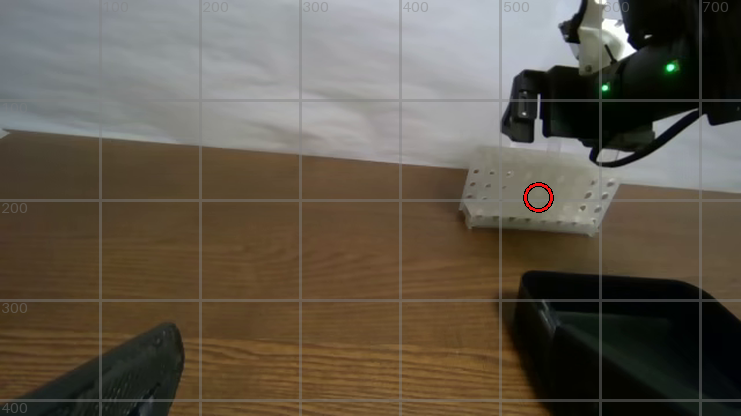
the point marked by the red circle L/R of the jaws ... right
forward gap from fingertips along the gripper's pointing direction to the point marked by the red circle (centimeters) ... 36.2
